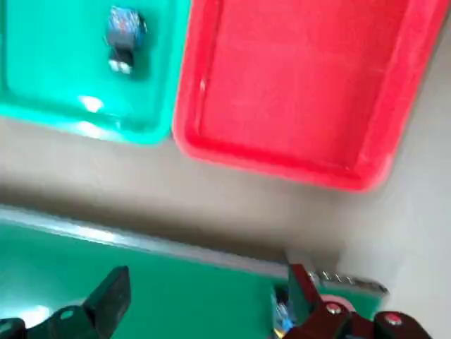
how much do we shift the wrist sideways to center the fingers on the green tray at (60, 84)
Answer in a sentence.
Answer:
The side offset from the fingertips to the green tray at (60, 84) works out to 8.2 in to the left.
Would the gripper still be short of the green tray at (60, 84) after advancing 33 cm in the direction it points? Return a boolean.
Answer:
false
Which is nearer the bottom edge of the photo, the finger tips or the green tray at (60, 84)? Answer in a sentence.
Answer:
The finger tips are closer to the bottom edge than the green tray at (60, 84).
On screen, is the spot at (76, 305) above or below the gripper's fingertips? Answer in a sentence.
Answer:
In the 2D image, the spot at (76, 305) is below the gripper's fingertips.
